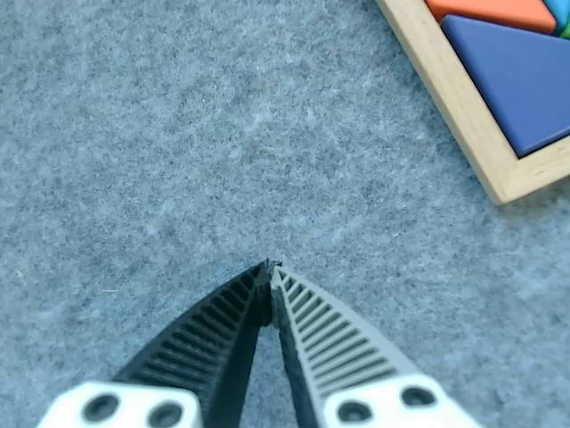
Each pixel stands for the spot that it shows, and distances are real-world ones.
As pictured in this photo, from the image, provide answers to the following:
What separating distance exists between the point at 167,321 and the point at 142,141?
67 millimetres

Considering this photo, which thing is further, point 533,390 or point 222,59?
point 222,59

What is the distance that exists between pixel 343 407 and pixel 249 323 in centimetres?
4.2

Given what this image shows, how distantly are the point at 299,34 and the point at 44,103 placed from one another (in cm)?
10.4

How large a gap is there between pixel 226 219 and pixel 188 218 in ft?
0.05

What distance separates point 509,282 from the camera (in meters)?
0.12

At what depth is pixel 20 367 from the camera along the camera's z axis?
0.506 ft

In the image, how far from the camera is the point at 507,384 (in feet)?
0.41

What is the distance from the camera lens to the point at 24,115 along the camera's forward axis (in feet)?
0.53

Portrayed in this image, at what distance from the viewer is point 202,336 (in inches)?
3.74

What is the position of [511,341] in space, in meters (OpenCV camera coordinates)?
(0.070, 0.039, 0.124)

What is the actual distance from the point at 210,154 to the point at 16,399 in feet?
0.40

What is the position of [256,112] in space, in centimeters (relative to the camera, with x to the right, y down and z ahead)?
(-1.0, -3.7, 14.3)

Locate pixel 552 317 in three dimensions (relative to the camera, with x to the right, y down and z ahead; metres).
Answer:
(0.081, 0.031, 0.122)

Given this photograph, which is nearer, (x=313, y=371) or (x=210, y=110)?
(x=313, y=371)

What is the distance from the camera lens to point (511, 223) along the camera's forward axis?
0.414 ft

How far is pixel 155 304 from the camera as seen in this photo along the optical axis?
14.6 cm

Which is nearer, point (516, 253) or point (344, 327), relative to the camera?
point (344, 327)

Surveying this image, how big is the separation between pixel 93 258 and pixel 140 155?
1.66 inches

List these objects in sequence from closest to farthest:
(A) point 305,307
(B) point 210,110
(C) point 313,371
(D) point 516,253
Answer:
(C) point 313,371, (A) point 305,307, (D) point 516,253, (B) point 210,110

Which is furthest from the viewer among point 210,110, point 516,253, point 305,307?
point 210,110

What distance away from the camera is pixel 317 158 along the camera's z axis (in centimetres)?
13.8

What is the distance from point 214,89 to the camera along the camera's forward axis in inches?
5.77
